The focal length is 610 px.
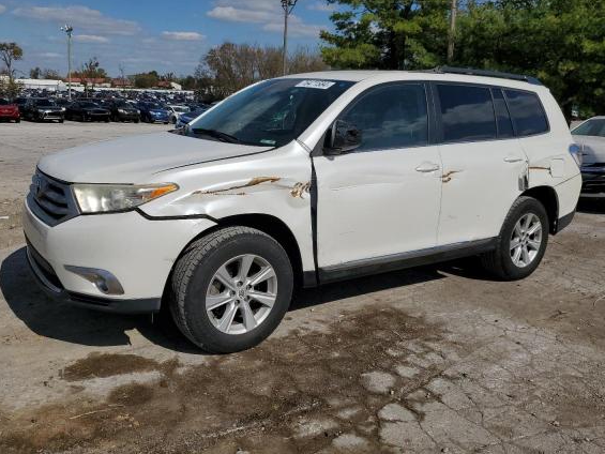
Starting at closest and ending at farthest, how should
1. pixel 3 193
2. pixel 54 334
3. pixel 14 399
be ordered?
pixel 14 399 < pixel 54 334 < pixel 3 193

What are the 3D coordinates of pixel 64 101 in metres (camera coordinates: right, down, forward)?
(-16.24, -8.60, 41.58)

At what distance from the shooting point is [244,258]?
3.84 m

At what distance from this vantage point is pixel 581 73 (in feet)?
66.1

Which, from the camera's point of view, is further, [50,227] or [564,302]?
[564,302]

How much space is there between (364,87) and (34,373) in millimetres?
2917

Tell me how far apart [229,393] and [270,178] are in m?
1.35

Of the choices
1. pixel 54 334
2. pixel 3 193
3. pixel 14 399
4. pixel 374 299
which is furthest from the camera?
pixel 3 193

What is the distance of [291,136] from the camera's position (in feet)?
13.7

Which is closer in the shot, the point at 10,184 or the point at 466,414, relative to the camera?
the point at 466,414

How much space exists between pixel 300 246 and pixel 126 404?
1.49 meters

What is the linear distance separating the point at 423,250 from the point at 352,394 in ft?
5.44

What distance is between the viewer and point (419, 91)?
4798mm

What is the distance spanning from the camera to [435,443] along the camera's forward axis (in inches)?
122

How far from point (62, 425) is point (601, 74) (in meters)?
21.0

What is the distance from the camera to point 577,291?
5721 millimetres

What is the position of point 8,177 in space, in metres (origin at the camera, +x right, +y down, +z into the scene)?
(-5.60, -0.95, 11.54)

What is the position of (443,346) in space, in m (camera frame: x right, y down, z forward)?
(0.99, 0.83, 4.29)

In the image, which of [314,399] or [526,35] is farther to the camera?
[526,35]

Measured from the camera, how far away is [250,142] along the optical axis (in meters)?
4.26

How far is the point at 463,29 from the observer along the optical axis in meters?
23.4

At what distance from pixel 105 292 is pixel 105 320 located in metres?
1.01

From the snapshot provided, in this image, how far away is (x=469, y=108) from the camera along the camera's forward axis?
5.16m
